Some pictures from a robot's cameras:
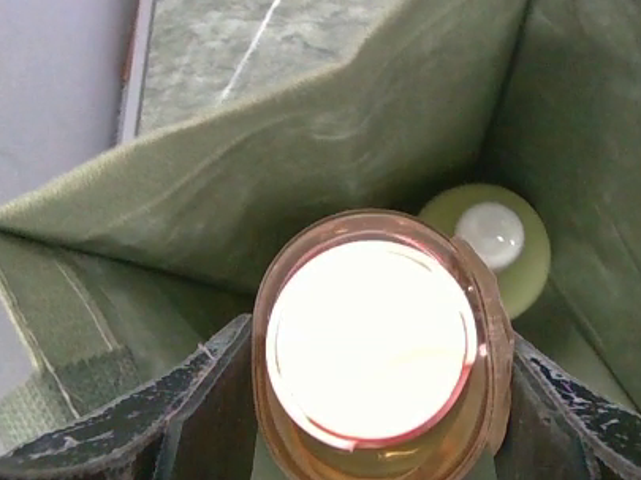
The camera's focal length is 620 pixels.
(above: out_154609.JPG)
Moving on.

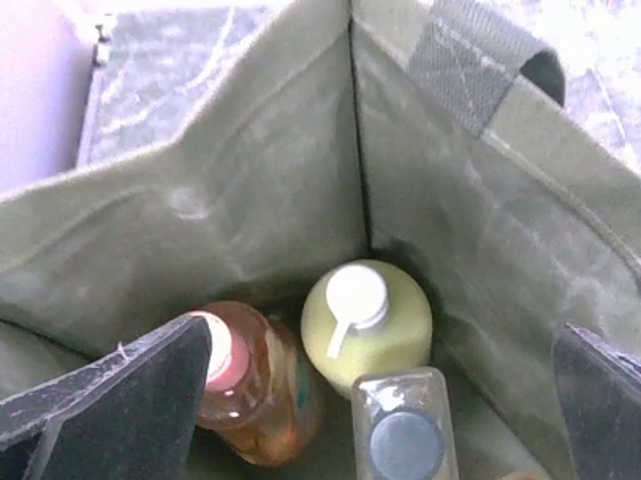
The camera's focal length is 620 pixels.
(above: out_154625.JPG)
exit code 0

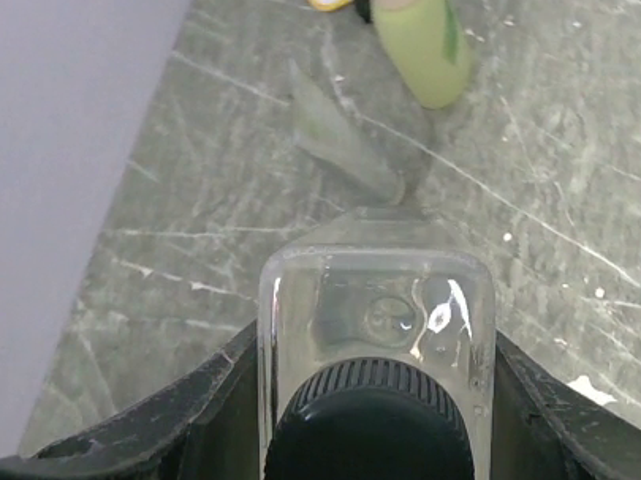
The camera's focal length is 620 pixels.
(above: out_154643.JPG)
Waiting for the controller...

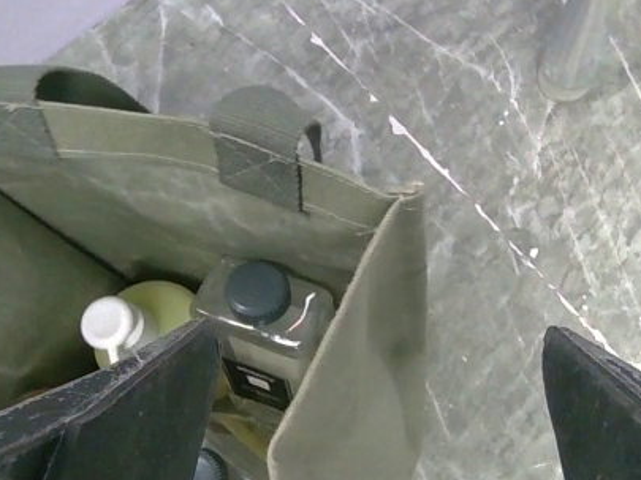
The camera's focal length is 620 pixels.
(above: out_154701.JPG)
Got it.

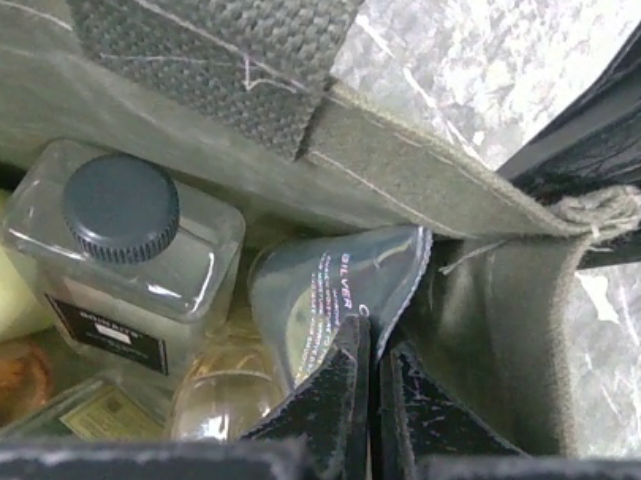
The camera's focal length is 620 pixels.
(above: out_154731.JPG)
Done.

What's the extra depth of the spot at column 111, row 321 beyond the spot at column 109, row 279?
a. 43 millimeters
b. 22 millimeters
a.

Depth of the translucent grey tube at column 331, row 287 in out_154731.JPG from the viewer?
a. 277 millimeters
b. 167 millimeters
b.

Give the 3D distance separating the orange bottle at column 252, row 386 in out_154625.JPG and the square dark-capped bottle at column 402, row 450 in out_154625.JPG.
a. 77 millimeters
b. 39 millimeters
a.

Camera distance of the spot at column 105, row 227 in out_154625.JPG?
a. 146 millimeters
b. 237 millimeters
b.

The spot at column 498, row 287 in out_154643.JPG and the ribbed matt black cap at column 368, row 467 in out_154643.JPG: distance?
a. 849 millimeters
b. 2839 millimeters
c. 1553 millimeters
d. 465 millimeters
d.

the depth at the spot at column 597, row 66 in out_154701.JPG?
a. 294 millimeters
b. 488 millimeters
b.

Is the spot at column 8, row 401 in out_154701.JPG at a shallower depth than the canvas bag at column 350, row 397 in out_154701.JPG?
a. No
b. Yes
a.

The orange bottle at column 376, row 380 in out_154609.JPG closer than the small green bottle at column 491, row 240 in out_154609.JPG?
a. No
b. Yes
b.

